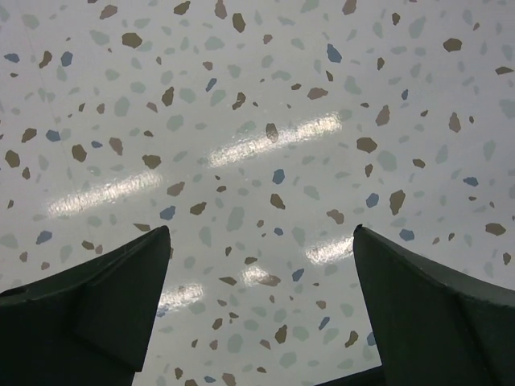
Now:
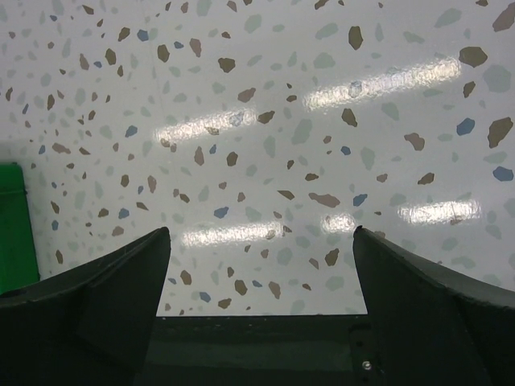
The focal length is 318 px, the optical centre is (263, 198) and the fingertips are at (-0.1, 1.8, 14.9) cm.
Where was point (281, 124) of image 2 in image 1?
[214, 214]
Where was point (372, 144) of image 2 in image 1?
[301, 223]
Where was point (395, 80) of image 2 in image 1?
[310, 167]
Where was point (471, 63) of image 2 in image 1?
[367, 150]
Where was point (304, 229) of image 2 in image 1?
[251, 312]
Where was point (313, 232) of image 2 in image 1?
[260, 313]
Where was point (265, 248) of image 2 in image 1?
[214, 338]
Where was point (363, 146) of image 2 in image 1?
[294, 226]
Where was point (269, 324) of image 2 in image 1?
out of view
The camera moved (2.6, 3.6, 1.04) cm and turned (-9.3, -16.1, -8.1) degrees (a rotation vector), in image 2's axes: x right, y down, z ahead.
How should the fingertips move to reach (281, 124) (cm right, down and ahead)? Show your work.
Match in image 1: (214, 214)
Lens distortion: small
Corrected for the turn = (214, 214) rotated by (9.3, 16.1, 8.1) degrees = (306, 161)
Shift in y = 161 - 124 = 37 px
Pixels from centre = 161 - 198 = -37 px
Depth = (focal length · move down - pixels from centre · move ahead) / shift = (318 · 3.6 - (-37) · 1.04) / 37 = (1144.8 - (-38.48)) / 37 = 1183.28 / 37 = 32.0 cm
Right of the camera = (x - centre x) · depth / focal length = (281 - 263) · 32.0 / 318 = 1.8 cm
Down from the camera = (y - centre y) · depth / focal length = (124 - 198) · 32.0 / 318 = -7.4 cm
From the fingertips = (right, down, depth) - fingertips = (1.8, -7.4, 32.0) - (-0.1, 1.8, 14.9) = (1.9, -9.2, 17.1) cm
Is that point where the fingertips would close? no
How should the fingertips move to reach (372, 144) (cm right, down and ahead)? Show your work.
Match in image 1: (301, 223)
Lens distortion: small
Corrected for the turn = (301, 223) rotated by (9.3, 16.1, 8.1) degrees = (397, 183)
Shift in y = 183 - 144 = 39 px
Pixels from centre = 183 - 198 = -15 px
Depth = (focal length · move down - pixels from centre · move ahead) / shift = (318 · 3.6 - (-15) · 1.04) / 39 = (1144.8 - (-15.6)) / 39 = 1160.4 / 39 = 29.8 cm
Right of the camera = (x - centre x) · depth / focal length = (372 - 263) · 29.8 / 318 = 10.2 cm
Down from the camera = (y - centre y) · depth / focal length = (144 - 198) · 29.8 / 318 = -5.1 cm
From the fingertips = (right, down, depth) - fingertips = (10.2, -5.1, 29.8) - (-0.1, 1.8, 14.9) = (10.3, -6.9, 14.9) cm
Is that point where the fingertips would close? no
